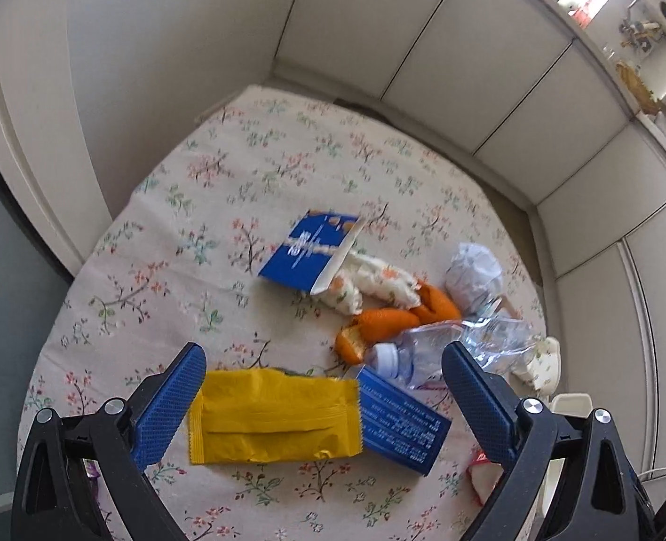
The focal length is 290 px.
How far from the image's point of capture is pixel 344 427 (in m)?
0.179

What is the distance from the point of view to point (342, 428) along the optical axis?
17.8 centimetres

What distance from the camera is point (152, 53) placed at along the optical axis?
27.5cm

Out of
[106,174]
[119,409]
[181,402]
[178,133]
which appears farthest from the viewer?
[178,133]

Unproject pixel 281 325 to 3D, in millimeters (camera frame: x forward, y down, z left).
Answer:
(245, 48, 44)

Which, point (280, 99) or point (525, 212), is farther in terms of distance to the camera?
point (525, 212)

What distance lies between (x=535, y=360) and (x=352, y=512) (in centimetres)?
30.4

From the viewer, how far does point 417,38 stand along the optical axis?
64.1cm

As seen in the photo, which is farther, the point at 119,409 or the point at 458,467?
the point at 458,467

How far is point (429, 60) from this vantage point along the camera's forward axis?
0.695 m

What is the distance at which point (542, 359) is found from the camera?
1.035 feet

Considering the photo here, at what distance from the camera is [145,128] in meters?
0.376

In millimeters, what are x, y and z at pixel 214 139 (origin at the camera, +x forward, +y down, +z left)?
(310, -161, 145)

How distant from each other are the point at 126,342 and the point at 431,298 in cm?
29.6

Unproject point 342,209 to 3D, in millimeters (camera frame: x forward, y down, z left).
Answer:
(322, -69, -11)

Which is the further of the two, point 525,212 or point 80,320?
point 525,212

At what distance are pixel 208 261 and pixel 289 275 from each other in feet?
0.251

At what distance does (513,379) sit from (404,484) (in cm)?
21.3

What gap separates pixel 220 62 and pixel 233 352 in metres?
0.624

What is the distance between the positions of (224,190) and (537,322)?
502 millimetres

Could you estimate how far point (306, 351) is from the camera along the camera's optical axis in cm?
24.3

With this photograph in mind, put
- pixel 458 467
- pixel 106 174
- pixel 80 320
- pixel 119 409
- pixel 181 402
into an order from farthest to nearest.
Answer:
pixel 106 174
pixel 458 467
pixel 80 320
pixel 181 402
pixel 119 409

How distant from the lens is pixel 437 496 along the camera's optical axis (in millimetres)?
217
